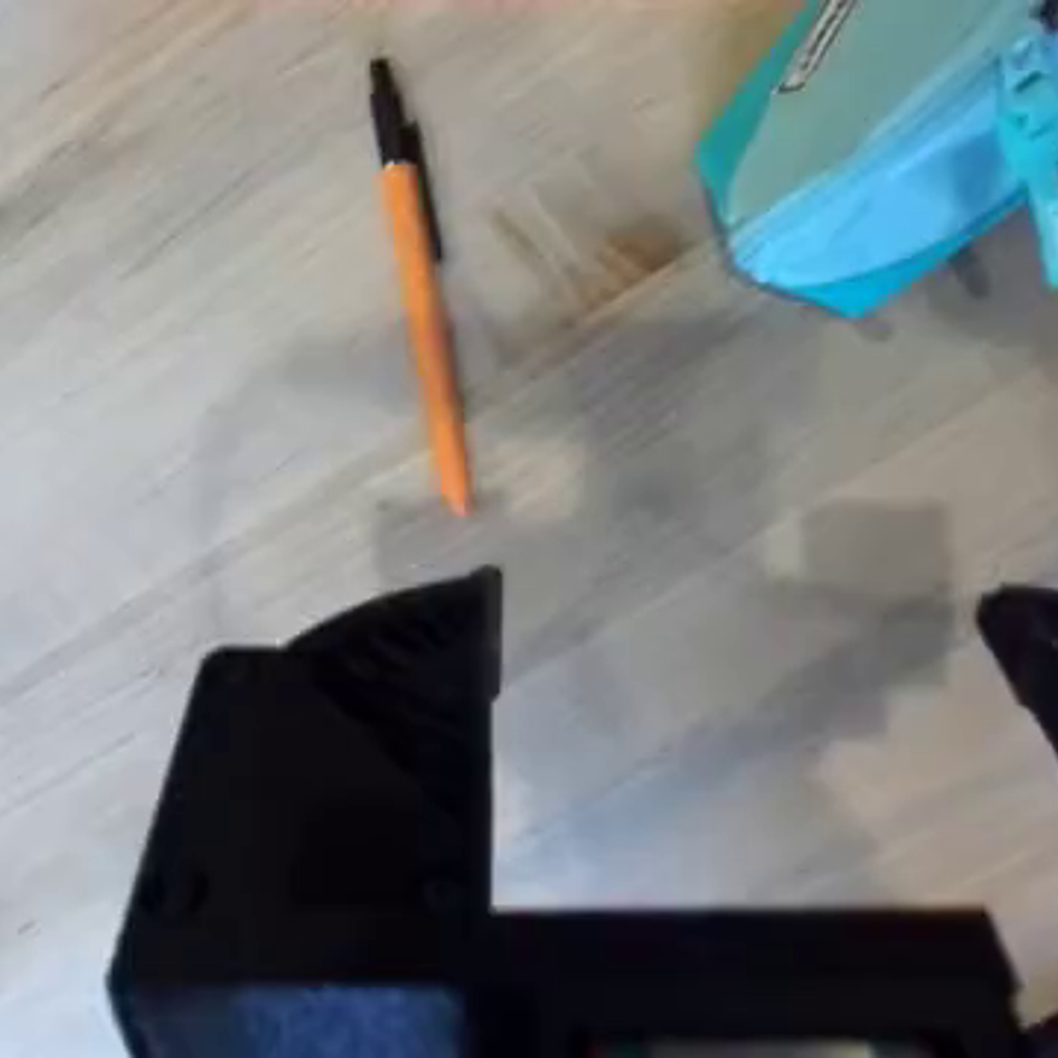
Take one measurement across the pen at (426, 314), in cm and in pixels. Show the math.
Actual size ~ 14.8 cm
Opposite edges: (379, 56), (463, 513)
Size in pixels = sqrt((463 - 379)**2 + (513 - 56)**2) = 465 px
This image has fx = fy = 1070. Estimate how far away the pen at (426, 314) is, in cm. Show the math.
Depth = focal length * actual size / size in pixels = 1070 * 14.8 / 465 = 34.1 cm
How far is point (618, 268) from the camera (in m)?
0.350
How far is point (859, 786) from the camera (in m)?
0.361
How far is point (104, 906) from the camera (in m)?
0.370
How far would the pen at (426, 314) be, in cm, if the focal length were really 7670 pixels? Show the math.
Depth = focal length * actual size / size in pixels = 7670 * 14.8 / 465 = 244.1 cm
